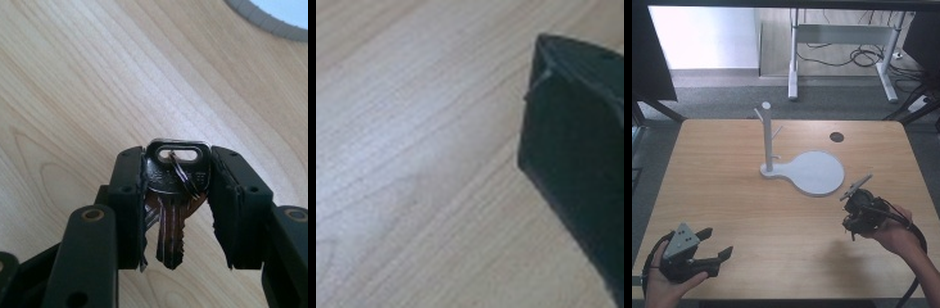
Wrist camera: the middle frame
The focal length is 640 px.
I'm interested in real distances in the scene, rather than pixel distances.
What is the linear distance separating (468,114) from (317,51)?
6.2 centimetres

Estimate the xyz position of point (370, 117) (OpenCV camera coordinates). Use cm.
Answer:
(-3.6, -1.3, 23.5)

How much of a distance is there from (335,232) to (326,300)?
2.2cm

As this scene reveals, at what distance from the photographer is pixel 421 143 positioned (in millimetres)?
236

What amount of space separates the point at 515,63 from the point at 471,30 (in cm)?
2.2

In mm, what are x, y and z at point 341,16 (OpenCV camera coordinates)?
(-51, -56, 258)

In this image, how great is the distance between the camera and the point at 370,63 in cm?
24.9

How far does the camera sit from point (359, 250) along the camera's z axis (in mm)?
206

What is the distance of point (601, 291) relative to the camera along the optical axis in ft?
0.743

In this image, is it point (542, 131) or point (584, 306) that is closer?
point (542, 131)

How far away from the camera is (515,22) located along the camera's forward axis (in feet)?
0.934

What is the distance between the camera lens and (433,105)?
9.71 inches

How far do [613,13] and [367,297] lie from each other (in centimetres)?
17.6

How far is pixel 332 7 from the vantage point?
25.9 cm

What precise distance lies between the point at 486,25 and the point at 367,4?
1.99 inches

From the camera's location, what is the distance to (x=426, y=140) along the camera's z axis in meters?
0.238

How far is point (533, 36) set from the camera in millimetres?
284

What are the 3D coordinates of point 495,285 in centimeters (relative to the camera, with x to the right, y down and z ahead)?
(0.6, 4.1, 21.6)

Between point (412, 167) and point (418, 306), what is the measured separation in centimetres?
4.9
